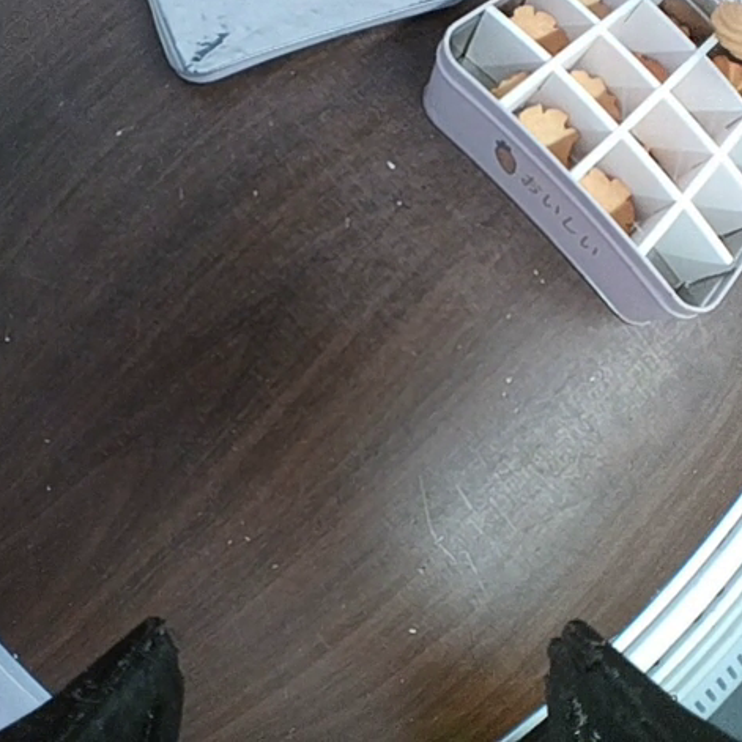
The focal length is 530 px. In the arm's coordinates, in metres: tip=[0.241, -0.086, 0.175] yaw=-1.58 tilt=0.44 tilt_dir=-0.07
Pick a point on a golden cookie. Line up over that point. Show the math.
Golden cookie: at (545, 123)
Where the gripper would land: (355, 492)
Offset right in the picture ≈ 0.094 m
Offset up in the picture ≈ 0.183 m
Picture right, in the arm's axes = (cos(yaw), sin(yaw)) = (cos(-1.58), sin(-1.58)) = (-0.009, -1.000)
Picture up, in the arm's axes = (-sin(yaw), cos(yaw)) = (1.000, -0.009)
Move = offset right × picture right + offset up × picture up = 0.094 × (-0.009, -1.000) + 0.183 × (1.000, -0.009) = (0.182, -0.096) m
Goal = tip + move = (0.241, -0.086) + (0.182, -0.096) = (0.423, -0.182) m
Distance to move = √(0.182² + (-0.096)²) = 0.206 m
Lined up already (within 0.02 m)? 0.206 ≥ 0.02, so no
